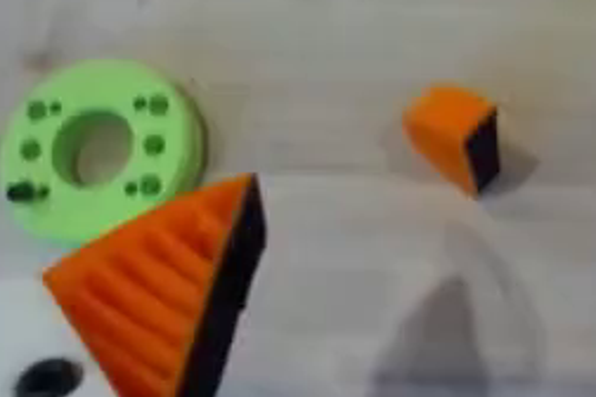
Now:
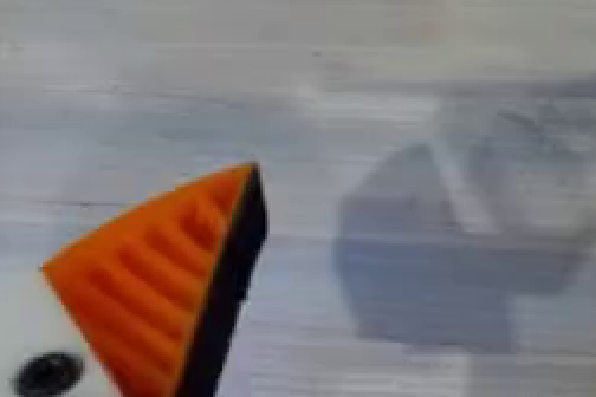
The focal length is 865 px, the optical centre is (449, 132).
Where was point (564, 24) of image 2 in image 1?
[556, 331]
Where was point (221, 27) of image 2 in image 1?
[254, 323]
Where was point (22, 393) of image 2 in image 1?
on the gripper
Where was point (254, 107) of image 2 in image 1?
out of view
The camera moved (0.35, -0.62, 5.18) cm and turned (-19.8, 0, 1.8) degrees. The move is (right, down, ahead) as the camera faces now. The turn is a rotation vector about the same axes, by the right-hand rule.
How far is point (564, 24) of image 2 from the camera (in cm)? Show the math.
Same point in image 1: (556, 331)
Lens distortion: small
Corrected for the turn = (556, 331) rotated by (19.8, 0, -1.8) degrees = (555, 25)
Parallax in x = 555 − 564 = -9 px, too small to triangulate
Estimated depth ≈ 32.1 cm
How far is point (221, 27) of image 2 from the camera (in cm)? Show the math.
Same point in image 1: (254, 323)
Lens distortion: small
Corrected for the turn = (254, 323) rotated by (19.8, 0, -1.8) degrees = (259, 26)
Parallax in x = 259 − 221 = 38 px
Pixels from centre = 259 − 449 = -190 px
Depth = (focal length × move right − pixels from centre × move ahead) ÷ parallax = (865 × 0.35 − (-190) × 5.18) ÷ 38 = (302.75 − (-984.2)) ÷ 38 = 1286.95 ÷ 38 = 33.9 cm
